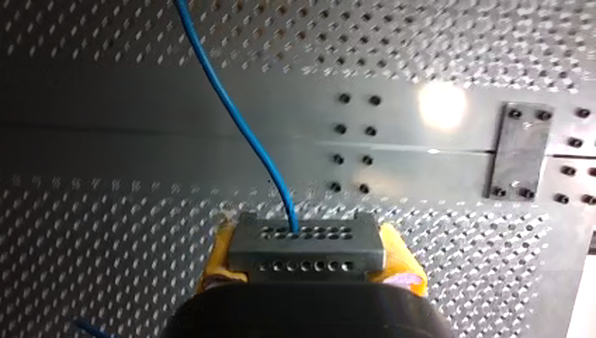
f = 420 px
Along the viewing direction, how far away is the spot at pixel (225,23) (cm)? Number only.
39.7
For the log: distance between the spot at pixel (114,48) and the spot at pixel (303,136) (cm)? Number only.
19.6
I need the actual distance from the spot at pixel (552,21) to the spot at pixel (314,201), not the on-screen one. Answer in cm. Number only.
28.6
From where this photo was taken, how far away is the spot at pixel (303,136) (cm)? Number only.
42.6
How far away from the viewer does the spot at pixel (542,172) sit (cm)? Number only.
43.6
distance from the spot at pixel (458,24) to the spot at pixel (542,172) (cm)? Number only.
17.3
